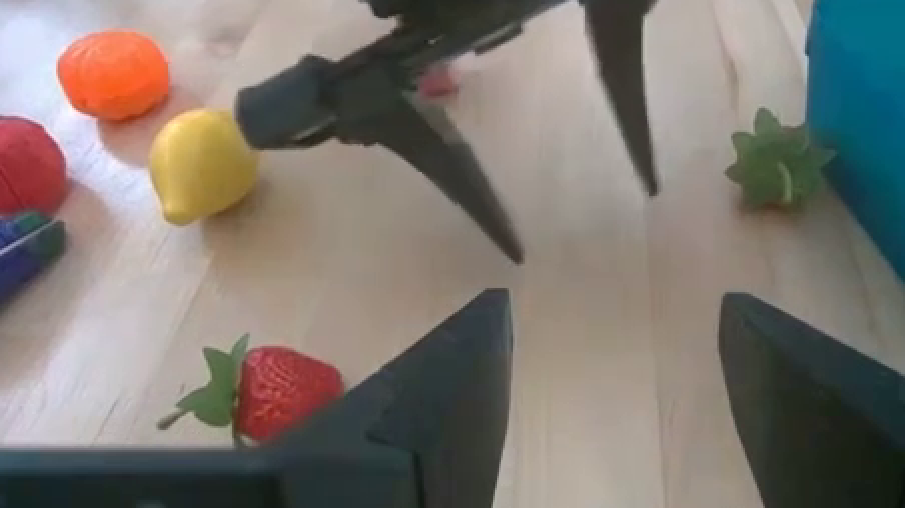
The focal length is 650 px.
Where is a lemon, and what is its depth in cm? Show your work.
Position in the image: (203, 161)
Edges: (184, 115), (219, 211)
Size in pixels = √((219 - 184)² + (211 - 115)²) = 102 px
Real size ≈ 4.4 cm
Depth = focal length × real size / size in pixels = 650 × 4.4 / 102 = 28.0 cm
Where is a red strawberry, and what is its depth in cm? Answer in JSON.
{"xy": [269, 385], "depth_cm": 21.4}
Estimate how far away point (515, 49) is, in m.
0.370
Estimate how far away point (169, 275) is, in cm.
28.1
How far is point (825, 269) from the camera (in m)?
0.253
